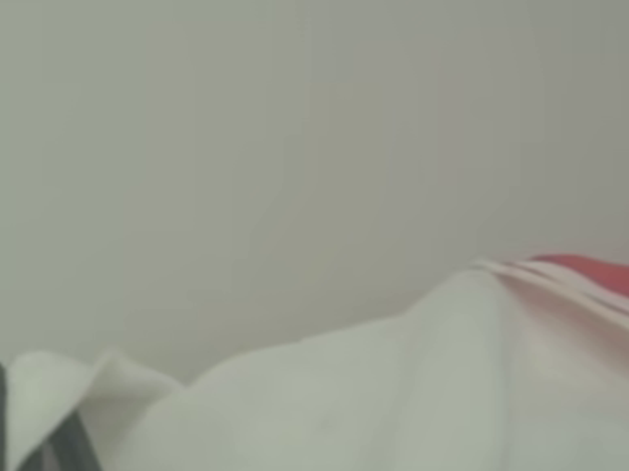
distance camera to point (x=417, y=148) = 28 centimeters
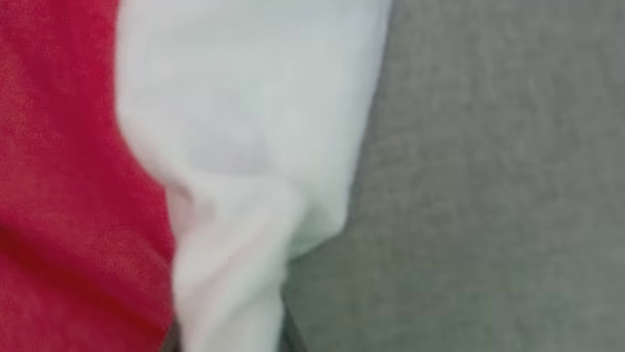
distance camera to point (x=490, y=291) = 11 centimeters
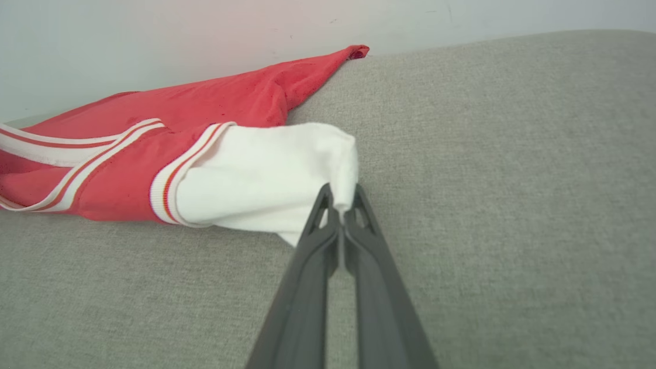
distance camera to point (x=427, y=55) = 26 centimeters
